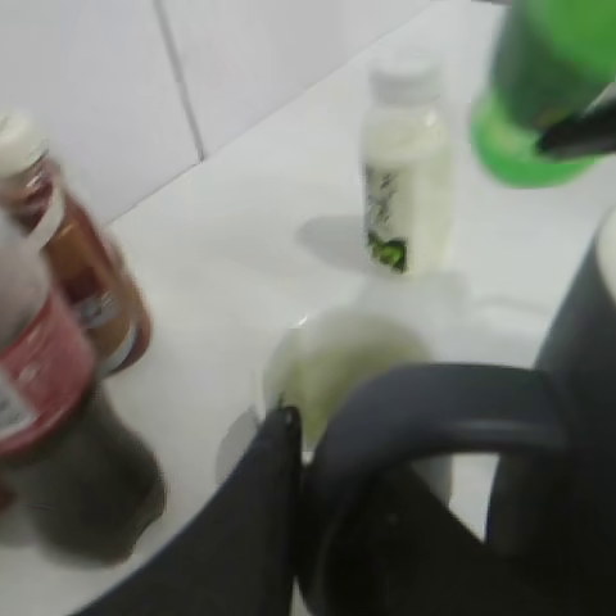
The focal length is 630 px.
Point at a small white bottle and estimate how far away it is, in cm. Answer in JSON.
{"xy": [404, 140], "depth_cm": 34.4}
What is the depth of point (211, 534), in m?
0.076
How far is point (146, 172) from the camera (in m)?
0.512
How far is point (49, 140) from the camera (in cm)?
43.8
